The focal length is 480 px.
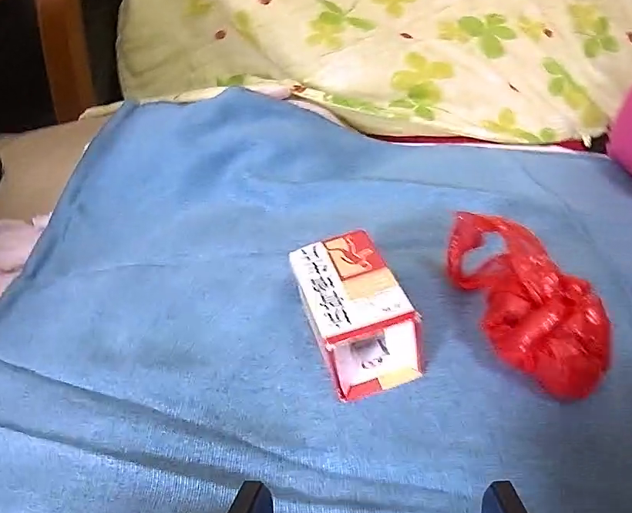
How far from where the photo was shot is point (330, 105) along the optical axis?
62.6 cm

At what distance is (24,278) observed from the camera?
1.315 ft

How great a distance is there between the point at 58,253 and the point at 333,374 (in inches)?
13.50

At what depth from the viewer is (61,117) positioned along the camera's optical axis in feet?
2.537

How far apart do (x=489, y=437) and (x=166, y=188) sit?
402mm

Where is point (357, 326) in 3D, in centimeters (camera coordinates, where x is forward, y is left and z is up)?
(22.1, -1.9, -3.3)

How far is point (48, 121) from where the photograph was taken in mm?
778

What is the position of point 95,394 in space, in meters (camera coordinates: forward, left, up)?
(0.254, 0.134, -0.075)

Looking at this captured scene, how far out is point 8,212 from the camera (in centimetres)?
53.3

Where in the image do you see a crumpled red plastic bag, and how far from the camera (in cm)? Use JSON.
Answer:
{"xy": [537, 311], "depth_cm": 21.4}

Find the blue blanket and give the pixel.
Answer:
(221, 497)

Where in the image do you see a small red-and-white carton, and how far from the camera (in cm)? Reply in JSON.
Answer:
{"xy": [356, 323], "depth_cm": 22.3}

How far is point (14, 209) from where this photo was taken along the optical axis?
1.749 ft

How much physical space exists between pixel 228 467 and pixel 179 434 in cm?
3.6

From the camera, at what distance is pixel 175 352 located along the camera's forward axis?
0.918ft

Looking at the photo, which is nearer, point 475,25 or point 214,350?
point 214,350

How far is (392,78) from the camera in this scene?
2.299 ft

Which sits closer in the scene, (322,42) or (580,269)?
(580,269)

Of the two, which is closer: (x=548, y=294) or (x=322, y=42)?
(x=548, y=294)

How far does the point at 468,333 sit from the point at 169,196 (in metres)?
0.339
